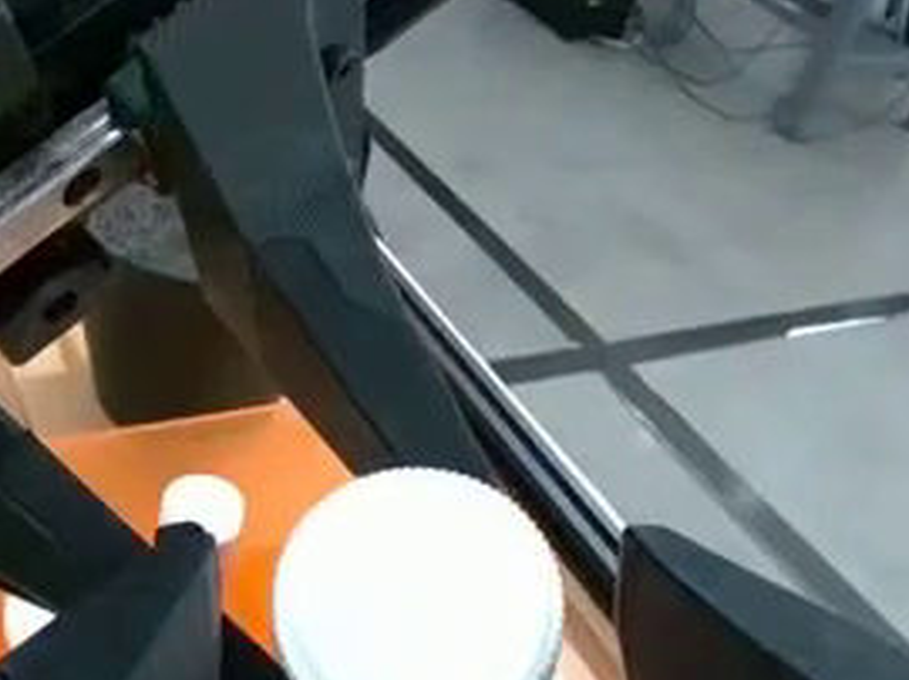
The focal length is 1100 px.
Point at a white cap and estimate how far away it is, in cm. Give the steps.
Position in the image: (419, 587)
Opposite edges: (279, 650), (560, 579)
Size in pixels = √((560 - 279)² + (650 - 579)²) = 290 px
True size ≈ 2.5 cm
Distance from the camera = focal length × true size / size in pixels = 1100 × 2.5 / 290 = 9.5 cm
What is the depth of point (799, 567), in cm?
173.3
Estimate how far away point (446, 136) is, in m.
2.669
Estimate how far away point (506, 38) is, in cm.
330.5
